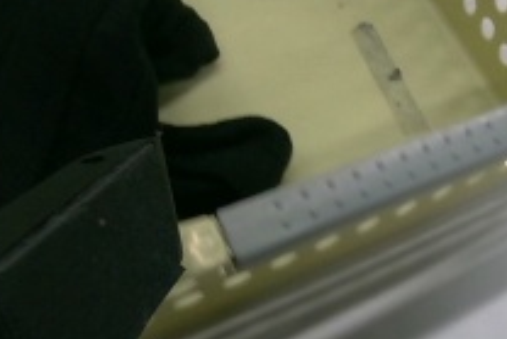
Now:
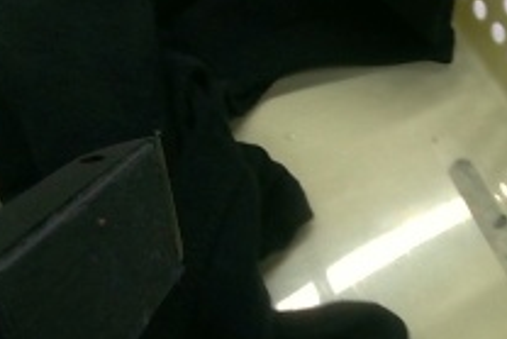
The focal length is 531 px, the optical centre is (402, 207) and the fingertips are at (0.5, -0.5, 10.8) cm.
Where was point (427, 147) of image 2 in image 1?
[334, 11]
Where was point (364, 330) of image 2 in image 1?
[252, 135]
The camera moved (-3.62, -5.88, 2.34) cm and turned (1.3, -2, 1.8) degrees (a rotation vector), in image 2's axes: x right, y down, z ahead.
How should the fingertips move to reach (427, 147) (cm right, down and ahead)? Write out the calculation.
In image 1: (334, 11)
Lens distortion: small
Without the rotation = (334, 11) rotated by (-1.3, 2, -1.8) degrees = (347, 27)
Shift in y = 27 - 147 = -120 px
Pixels from centre = 27 - 207 = -180 px
Depth = (focal length * move down - pixels from centre * move ahead) / shift = (531 * (-5.88) - (-180) * 2.34) / (-120) = (-3122.28 - (-421.2)) / (-120) = -2701.08 / (-120) = 22.5 cm
Right of the camera = (x - centre x) * depth / focal length = (427 - 402) * 22.5 / 531 = 1.1 cm
Down from the camera = (y - centre y) * depth / focal length = (147 - 207) * 22.5 / 531 = -2.5 cm
From the fingertips = (right, down, depth) - fingertips = (1.1, -2.5, 22.5) - (0.5, -0.5, 10.8) = (0.6, -2.0, 11.7) cm
Would closing now pinch that exact spot? no
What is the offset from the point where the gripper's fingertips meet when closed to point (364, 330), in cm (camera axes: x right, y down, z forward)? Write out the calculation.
In image 1: (252, 135)
Lens distortion: small
Without the rotation = (252, 135) rotated by (-1.3, 2, -1.8) degrees = (270, 152)
Shift in y = 152 - 330 = -178 px
Pixels from centre = 152 - 207 = -55 px
Depth = (focal length * move down - pixels from centre * move ahead) / shift = (531 * (-5.88) - (-55) * 2.34) / (-178) = (-3122.28 - (-128.7)) / (-178) = -2993.58 / (-178) = 16.8 cm
Right of the camera = (x - centre x) * depth / focal length = (364 - 402) * 16.8 / 531 = -1.2 cm
Down from the camera = (y - centre y) * depth / focal length = (330 - 207) * 16.8 / 531 = 3.9 cm
From the fingertips = (right, down, depth) - fingertips = (-1.2, 3.9, 16.8) - (0.5, -0.5, 10.8) = (-1.7, 4.4, 6.0) cm
Would closing now pinch that exact spot? no
